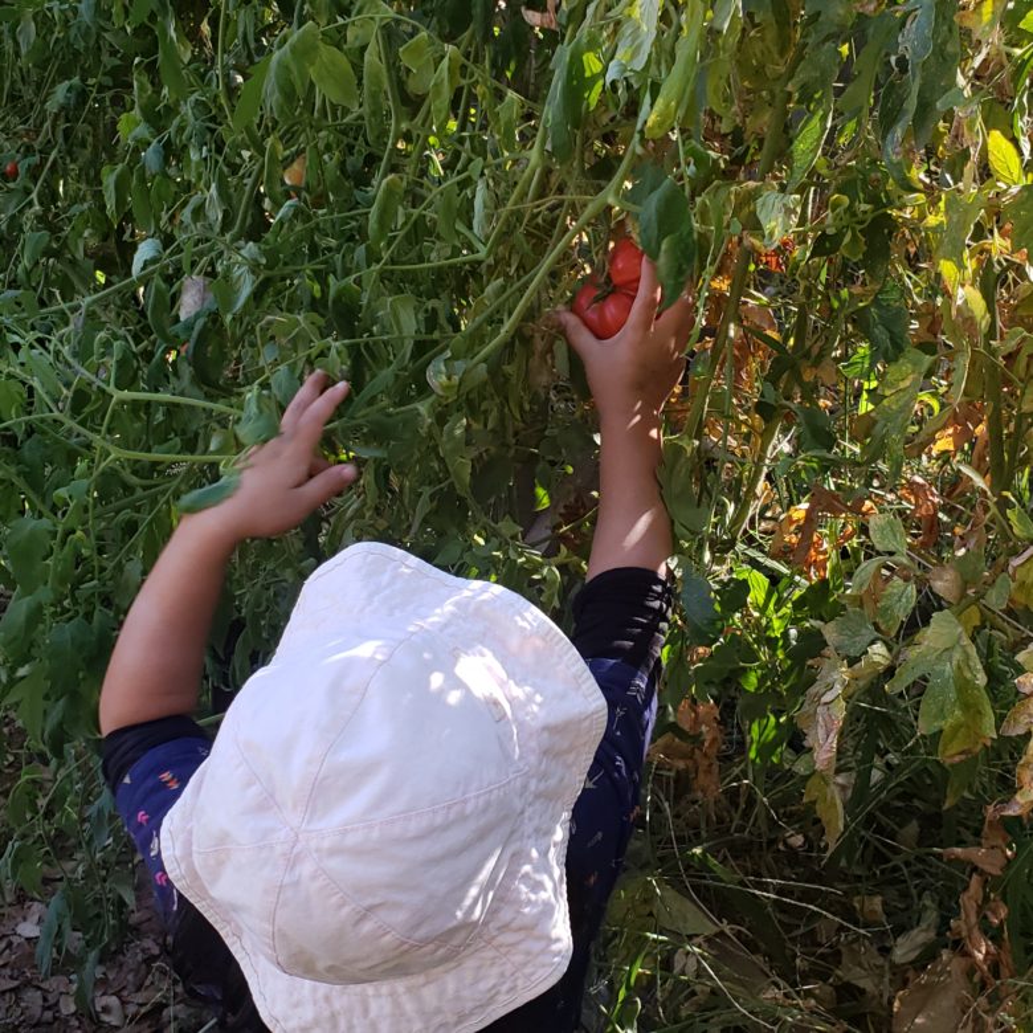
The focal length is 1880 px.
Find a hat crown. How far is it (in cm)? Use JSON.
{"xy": [371, 811], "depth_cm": 109.5}
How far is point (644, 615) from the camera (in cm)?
137.6
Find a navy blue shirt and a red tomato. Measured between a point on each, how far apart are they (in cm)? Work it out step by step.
Navy blue shirt: pixel (596, 813), depth ≈ 129.5 cm
Red tomato: pixel (603, 309), depth ≈ 132.3 cm
Offset in the image plane ≈ 35.0 cm
Depth offset = 132.3 − 129.5 = 2.8 cm
Distance = √(offset in the image plane² + depth offset²) = √(35.0² + 2.8²) = 35.1 cm
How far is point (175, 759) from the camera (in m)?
1.304
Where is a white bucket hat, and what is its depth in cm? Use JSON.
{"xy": [392, 803], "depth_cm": 109.5}
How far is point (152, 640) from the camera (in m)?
1.325
